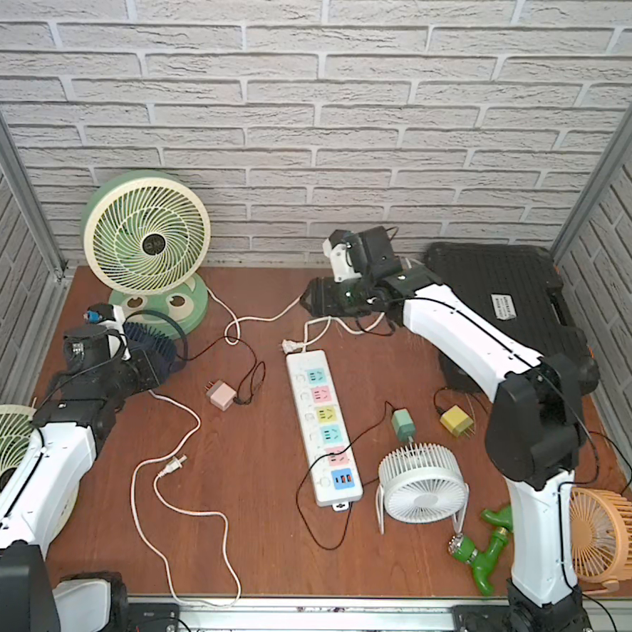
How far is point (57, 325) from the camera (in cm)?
112.2
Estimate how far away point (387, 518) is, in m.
0.820
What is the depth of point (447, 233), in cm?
120.8
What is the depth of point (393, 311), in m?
0.718
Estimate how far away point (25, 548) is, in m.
0.433
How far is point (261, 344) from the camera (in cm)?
108.2
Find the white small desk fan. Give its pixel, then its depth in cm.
(420, 483), 77.2 cm
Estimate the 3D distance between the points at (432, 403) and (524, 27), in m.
0.671
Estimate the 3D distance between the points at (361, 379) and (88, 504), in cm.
55.0
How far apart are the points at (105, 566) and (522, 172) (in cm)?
108.3
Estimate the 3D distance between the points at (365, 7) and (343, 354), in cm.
62.4
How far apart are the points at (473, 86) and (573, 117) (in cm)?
21.4
